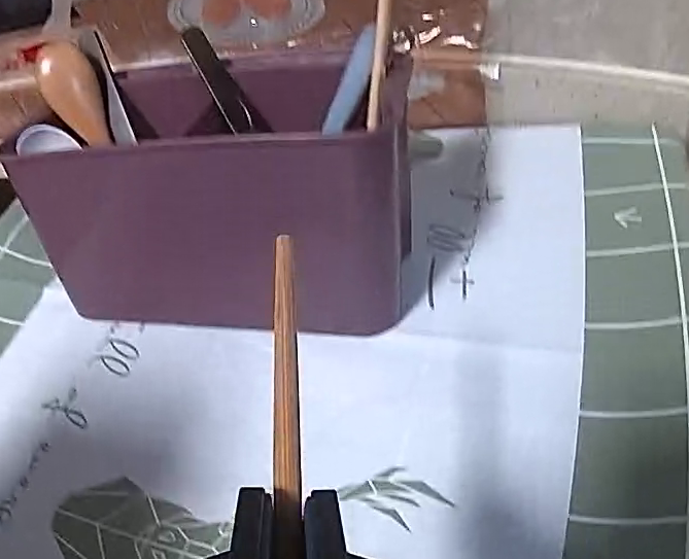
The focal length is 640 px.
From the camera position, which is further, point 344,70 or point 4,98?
point 4,98

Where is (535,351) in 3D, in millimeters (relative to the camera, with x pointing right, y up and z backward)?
(87, -31, -279)

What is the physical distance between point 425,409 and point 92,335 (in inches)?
7.17

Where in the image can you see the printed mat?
(662, 365)

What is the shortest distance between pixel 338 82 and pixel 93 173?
122mm

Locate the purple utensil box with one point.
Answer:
[217,231]

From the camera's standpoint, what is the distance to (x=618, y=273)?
0.973ft

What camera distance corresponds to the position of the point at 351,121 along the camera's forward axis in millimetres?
290

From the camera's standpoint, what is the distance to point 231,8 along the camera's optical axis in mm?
416

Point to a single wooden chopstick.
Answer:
(287, 426)

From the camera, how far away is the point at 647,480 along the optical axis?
0.218 m

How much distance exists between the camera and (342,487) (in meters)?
0.243

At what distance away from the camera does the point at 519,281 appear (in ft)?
1.022

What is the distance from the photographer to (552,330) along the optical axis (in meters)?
0.285

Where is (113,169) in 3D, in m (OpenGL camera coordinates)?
(-0.097, 0.049, -0.255)

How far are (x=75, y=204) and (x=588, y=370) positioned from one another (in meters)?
0.244

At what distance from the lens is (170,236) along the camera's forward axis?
0.277m

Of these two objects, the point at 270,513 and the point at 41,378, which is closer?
the point at 270,513

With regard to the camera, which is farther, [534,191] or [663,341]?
[534,191]

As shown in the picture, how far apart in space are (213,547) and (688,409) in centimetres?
20.1
